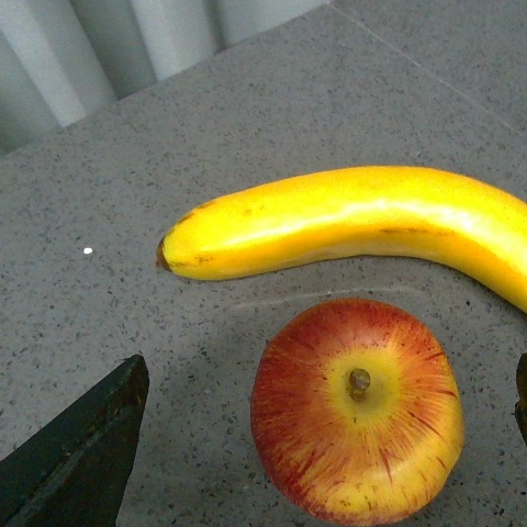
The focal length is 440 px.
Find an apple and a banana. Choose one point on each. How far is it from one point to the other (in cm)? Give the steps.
Apple: at (357, 419), depth ~ 12.4 cm
Banana: at (447, 219), depth ~ 18.7 cm
Difference across the image ~ 8.1 cm
Depth difference = 18.7 - 12.4 = 6.3 cm
Distance = sqrt(difference across the image**2 + depth difference**2) = sqrt(8.1**2 + 6.3**2) = 10.3 cm
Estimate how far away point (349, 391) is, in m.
0.131
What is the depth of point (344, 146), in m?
0.259
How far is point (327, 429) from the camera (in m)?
0.121
